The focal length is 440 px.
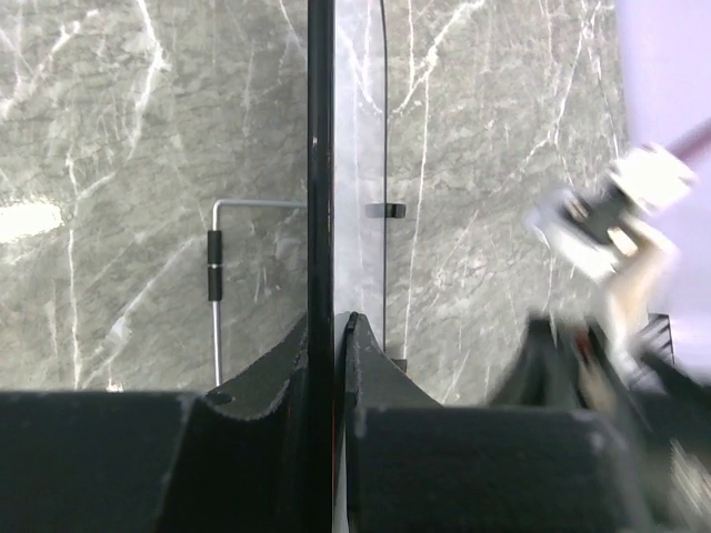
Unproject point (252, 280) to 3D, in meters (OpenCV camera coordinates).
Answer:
(-0.082, 0.009, 0.352)

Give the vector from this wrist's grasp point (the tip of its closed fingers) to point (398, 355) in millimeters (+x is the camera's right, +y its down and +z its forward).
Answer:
(50, 68, 283)

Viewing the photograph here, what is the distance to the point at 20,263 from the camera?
272mm

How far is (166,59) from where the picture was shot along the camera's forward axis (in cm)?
31.1

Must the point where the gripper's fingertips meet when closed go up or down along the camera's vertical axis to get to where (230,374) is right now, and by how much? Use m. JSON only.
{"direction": "down", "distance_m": 0.066}

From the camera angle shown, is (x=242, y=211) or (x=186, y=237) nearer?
(x=186, y=237)

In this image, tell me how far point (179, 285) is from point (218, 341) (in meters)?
0.053

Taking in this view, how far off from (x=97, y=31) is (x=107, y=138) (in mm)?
70

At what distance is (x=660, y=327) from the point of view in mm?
717

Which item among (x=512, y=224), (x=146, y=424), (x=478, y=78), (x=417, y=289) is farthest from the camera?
(x=512, y=224)

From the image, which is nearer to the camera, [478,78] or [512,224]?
[478,78]

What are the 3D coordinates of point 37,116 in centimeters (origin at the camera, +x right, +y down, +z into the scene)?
(-20.1, -9.8, 27.3)

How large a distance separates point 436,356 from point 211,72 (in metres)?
0.337

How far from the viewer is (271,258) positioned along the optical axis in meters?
0.359

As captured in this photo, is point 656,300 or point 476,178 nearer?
point 476,178

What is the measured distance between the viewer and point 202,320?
1.091 feet

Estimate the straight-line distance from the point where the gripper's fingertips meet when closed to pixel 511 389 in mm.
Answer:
94

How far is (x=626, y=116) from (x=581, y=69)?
0.409 feet

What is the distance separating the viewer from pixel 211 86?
0.328 metres

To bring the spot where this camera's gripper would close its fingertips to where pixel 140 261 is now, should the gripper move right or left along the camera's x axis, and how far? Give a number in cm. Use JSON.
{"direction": "left", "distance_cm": 14.6}

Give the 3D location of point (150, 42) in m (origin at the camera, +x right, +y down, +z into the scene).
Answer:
(-0.144, -0.161, 0.305)

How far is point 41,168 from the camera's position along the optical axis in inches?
10.85

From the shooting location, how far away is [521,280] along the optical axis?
526 mm

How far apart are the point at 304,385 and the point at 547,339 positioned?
0.462ft

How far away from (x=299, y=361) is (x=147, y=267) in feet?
0.833

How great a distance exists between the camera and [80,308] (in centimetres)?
29.0

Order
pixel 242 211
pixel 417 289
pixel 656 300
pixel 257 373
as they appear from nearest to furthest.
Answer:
pixel 257 373, pixel 242 211, pixel 417 289, pixel 656 300
